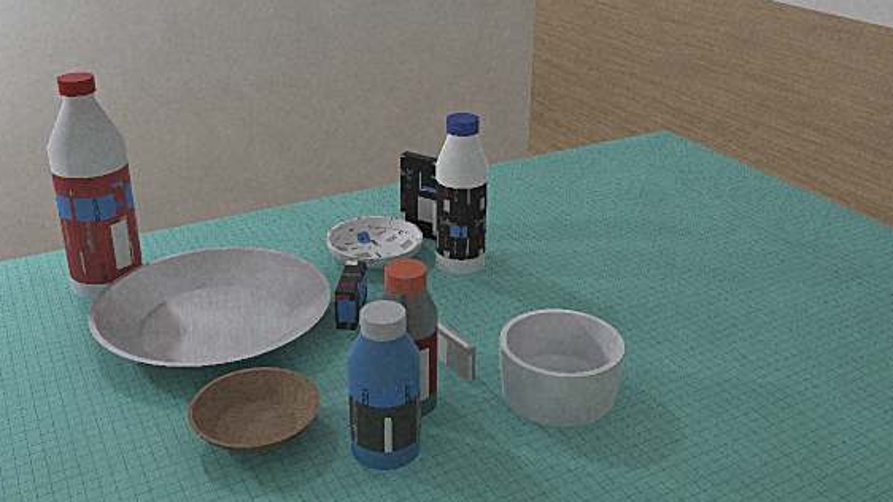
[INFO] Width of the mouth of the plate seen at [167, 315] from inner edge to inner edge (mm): 192 mm
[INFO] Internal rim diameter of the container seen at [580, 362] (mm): 84 mm
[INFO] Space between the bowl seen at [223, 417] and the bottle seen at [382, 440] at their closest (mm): 24 mm
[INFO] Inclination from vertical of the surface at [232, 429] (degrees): 90 degrees
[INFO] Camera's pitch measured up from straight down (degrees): 63 degrees
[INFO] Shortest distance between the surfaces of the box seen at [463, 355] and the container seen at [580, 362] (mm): 19 mm
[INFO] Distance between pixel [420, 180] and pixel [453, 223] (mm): 87 mm
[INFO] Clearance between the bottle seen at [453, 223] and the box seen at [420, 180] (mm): 24 mm
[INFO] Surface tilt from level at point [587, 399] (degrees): 86 degrees
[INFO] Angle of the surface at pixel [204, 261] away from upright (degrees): 52 degrees
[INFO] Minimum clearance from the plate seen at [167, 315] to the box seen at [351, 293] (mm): 5 mm
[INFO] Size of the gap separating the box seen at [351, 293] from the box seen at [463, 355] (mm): 68 mm
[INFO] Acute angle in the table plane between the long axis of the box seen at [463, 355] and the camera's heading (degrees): 36 degrees
